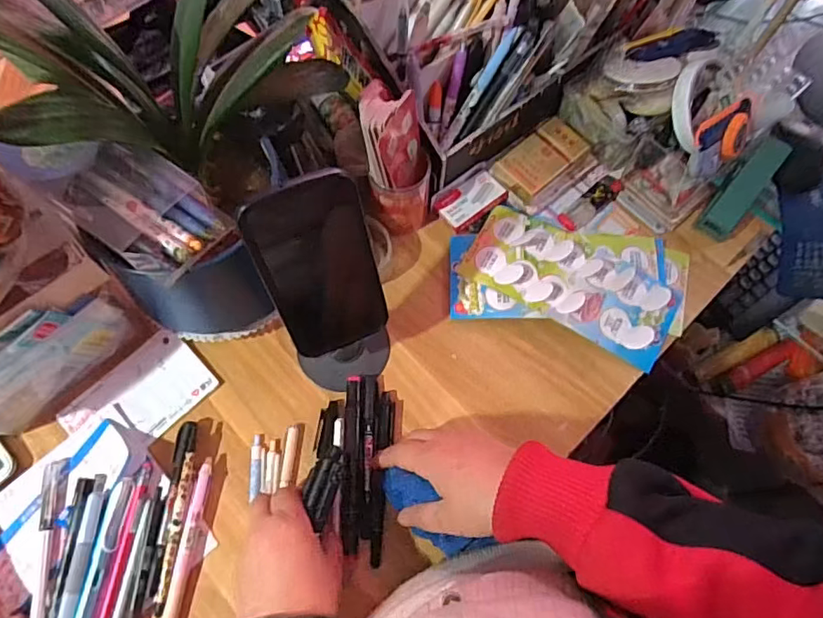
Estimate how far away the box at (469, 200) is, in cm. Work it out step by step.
Edge pixels: (445, 220), (498, 181)
True size across the view ≈ 6.9 cm
Size in pixels = sqrt((498 - 445)^2 + (220 - 181)^2) = 66 px
Focal length ≈ 550 px
Depth = focal length * true size / size in pixels = 550 * 6.9 / 66 = 57.5 cm
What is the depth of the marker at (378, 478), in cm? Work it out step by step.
Edge pixels: (389, 391), (371, 564)
True size across the view ≈ 15.2 cm
Size in pixels = sqrt((389 - 371)^2 + (564 - 391)^2) = 174 px
Depth = focal length * true size / size in pixels = 550 * 15.2 / 174 = 48.0 cm
